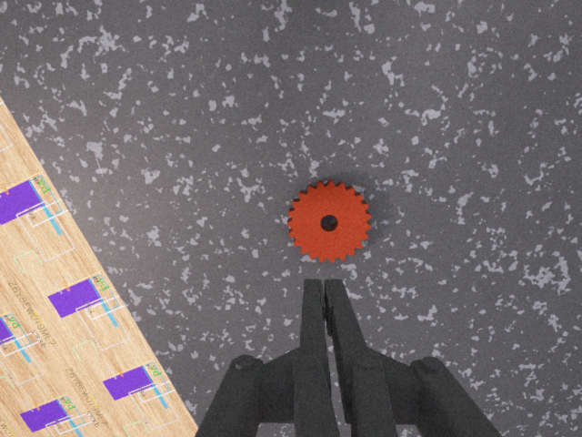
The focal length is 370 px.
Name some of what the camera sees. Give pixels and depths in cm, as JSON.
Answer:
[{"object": "gear", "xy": [335, 235], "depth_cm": 25.8}]

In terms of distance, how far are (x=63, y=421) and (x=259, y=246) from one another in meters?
1.593

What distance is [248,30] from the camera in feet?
0.783

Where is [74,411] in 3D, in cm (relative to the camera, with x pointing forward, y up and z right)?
(139.8, -71.8, -80.9)

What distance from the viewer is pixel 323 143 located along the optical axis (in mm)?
255

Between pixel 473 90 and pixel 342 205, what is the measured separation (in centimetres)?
11.2

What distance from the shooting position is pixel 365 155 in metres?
0.256

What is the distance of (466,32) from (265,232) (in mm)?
184

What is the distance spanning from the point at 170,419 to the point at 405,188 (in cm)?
146.8

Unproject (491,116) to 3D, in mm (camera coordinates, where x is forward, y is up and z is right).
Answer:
(248, 67, 132)

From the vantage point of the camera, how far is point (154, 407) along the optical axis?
4.544 ft

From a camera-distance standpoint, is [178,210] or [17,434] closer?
[178,210]

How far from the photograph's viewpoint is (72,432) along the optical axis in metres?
1.423

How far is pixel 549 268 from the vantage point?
0.272m

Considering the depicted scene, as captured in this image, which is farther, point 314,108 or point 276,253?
point 276,253

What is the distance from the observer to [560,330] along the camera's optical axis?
28.4 centimetres

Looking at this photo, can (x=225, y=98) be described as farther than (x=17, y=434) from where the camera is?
No

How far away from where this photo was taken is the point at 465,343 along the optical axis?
11.36 inches
